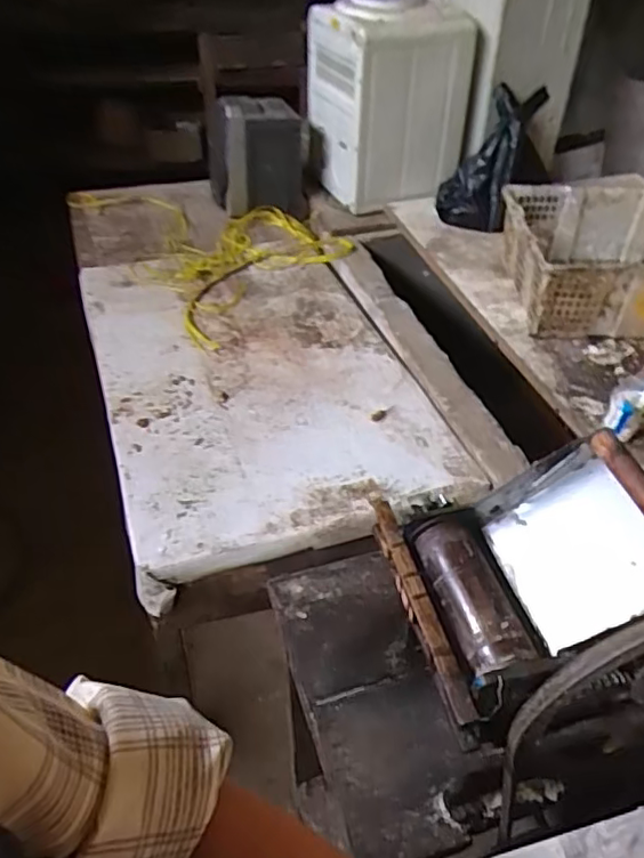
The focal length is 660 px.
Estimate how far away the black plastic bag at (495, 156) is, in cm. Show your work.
Endpoints: (544, 86), (463, 229)
Physical size ≈ 38.8 cm
Apparent size = √((544 - 463)² + (229 - 86)²) = 164 px
Distance = focal length · physical size / apparent size = 660 · 38.8 / 164 = 156.1 cm
